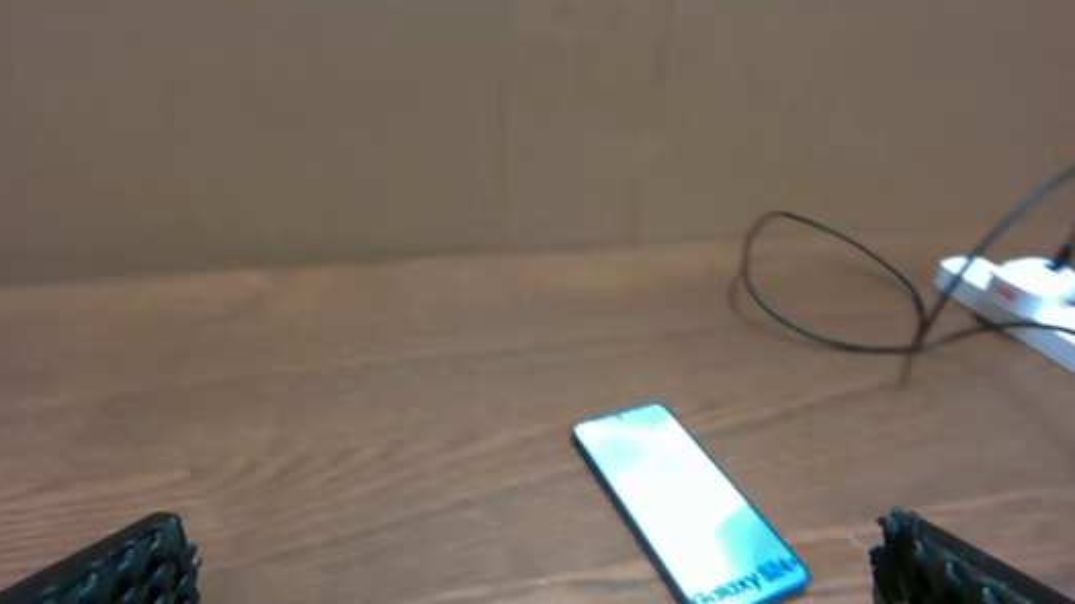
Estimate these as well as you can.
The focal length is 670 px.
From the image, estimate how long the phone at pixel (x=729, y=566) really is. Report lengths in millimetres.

151

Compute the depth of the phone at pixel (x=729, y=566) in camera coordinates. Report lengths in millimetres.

369

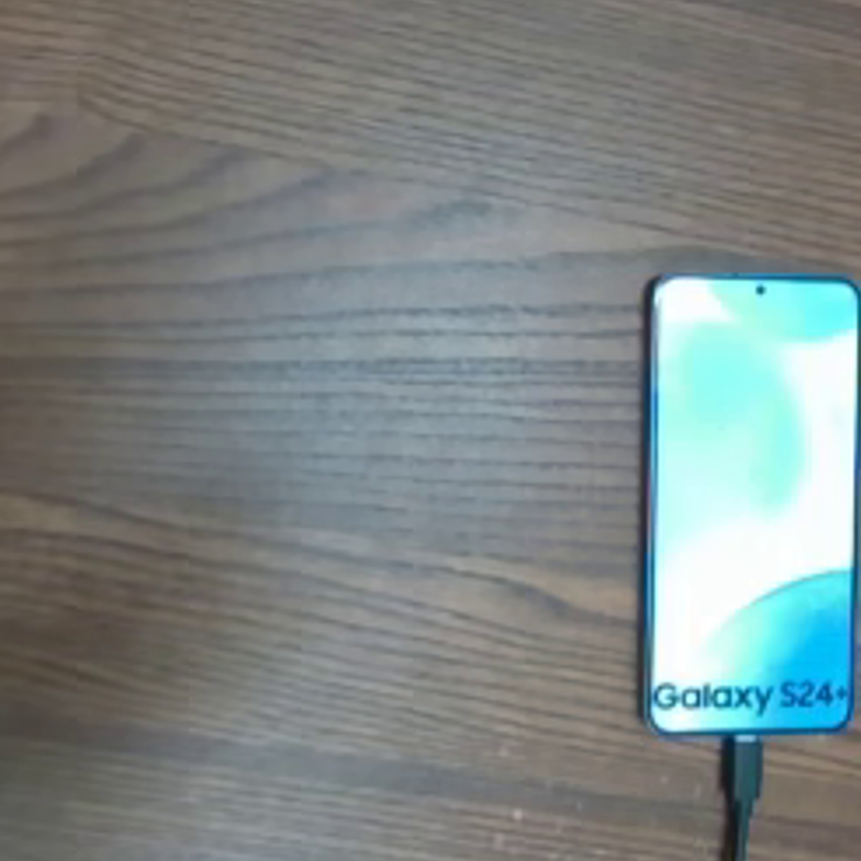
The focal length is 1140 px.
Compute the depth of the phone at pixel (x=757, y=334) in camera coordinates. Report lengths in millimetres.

386

